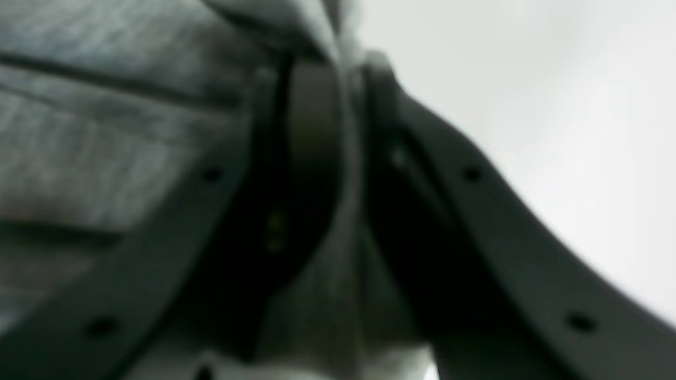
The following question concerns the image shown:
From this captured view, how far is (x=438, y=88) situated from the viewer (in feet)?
0.703

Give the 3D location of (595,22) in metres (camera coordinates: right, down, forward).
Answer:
(0.104, -0.068, 0.225)

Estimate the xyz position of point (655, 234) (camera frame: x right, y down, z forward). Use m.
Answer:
(0.132, 0.018, 0.241)

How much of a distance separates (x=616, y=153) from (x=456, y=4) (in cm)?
9.1

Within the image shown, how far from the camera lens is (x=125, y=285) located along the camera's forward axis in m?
0.066

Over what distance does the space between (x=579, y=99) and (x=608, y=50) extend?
2.4cm

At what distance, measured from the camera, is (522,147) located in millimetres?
224

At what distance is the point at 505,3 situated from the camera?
0.216 metres

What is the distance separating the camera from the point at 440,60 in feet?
0.700

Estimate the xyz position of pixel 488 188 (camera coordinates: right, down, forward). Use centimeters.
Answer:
(2.1, 0.0, 8.1)

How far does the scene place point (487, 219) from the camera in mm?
75

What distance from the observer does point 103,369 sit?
54 millimetres

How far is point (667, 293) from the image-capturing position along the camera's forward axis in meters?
0.244

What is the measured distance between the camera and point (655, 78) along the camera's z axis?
0.765 ft
